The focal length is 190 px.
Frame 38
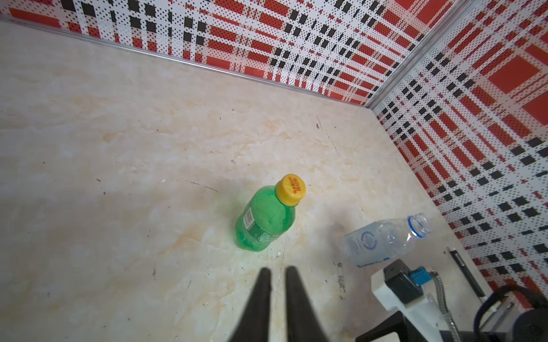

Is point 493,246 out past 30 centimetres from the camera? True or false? true
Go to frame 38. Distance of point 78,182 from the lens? 26.1 centimetres
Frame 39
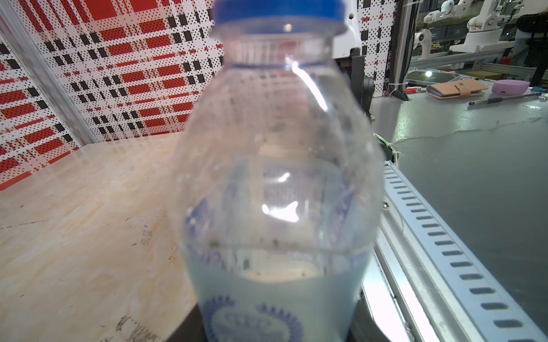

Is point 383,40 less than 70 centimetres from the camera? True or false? true
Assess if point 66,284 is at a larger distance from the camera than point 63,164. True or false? false
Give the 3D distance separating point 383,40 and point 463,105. 25.3 centimetres
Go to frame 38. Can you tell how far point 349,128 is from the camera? 67.1 centimetres
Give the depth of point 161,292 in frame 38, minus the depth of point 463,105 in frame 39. -23.2 centimetres
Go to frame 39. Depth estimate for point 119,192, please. 36.8 centimetres
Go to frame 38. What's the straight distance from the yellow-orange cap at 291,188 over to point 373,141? 60.3 centimetres
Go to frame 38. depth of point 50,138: 27.5 centimetres
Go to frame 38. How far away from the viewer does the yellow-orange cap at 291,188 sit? 20.4 centimetres
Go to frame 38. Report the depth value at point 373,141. 69.5 centimetres
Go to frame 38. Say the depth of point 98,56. 38.4 centimetres
